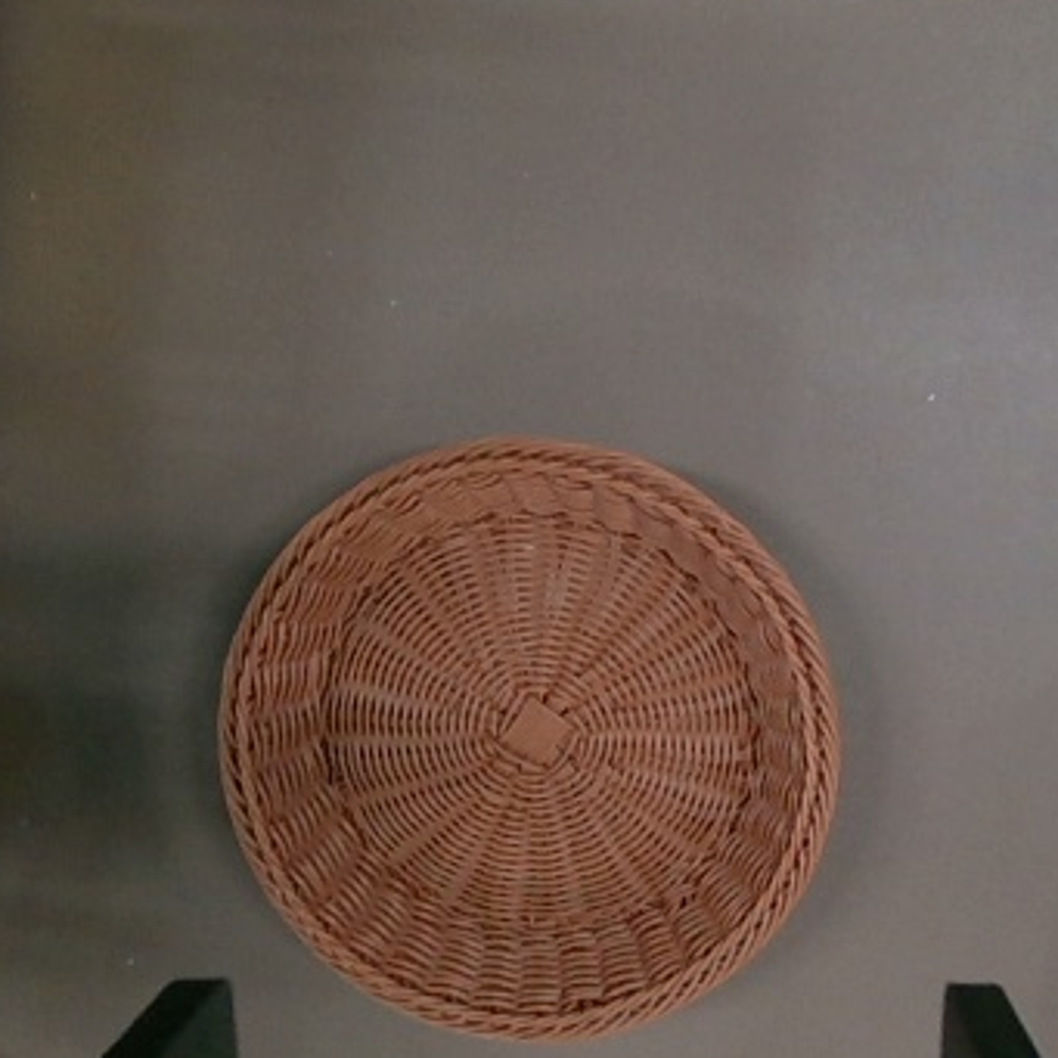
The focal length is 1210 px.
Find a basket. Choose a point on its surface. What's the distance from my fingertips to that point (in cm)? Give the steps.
Where the fingertips would meet: pixel (598, 1000), depth ≈ 16.3 cm
Basket: pixel (532, 708), depth ≈ 60.6 cm
Ahead = object depth - fingertip depth = 60.6 - 16.3 = 44.3 cm
Right of the fingertips ≈ -6.6 cm
Down from the fingertips ≈ -0.5 cm
Distance = √(ahead² + right² + down²) = √(44.3² + (-6.6)² + (-0.5)²) = 44.8 cm
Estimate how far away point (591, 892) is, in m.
0.621
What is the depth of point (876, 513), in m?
0.601
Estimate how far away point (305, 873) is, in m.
0.595
